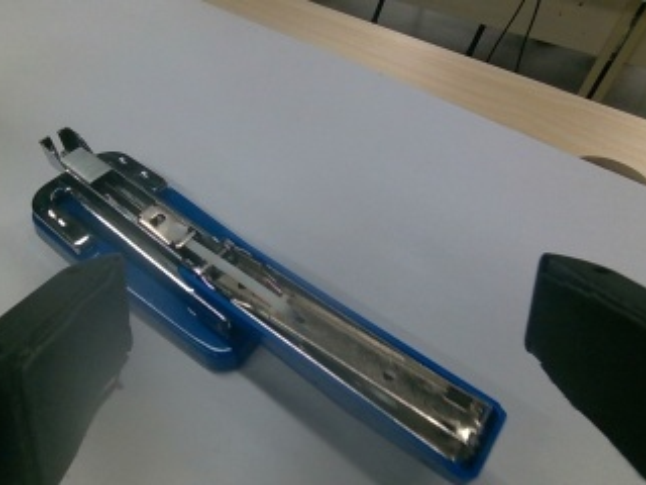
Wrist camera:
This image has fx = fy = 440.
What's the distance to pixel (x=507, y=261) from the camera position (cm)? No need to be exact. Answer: 21 cm, roughly.
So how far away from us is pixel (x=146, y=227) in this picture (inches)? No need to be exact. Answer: Approximately 7 in.
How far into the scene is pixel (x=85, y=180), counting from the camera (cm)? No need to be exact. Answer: The camera is 18 cm from pixel (x=85, y=180).
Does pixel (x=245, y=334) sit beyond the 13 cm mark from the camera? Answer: yes
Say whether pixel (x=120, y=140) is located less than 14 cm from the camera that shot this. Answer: no
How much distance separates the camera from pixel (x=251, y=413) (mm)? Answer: Looks like 157 mm.
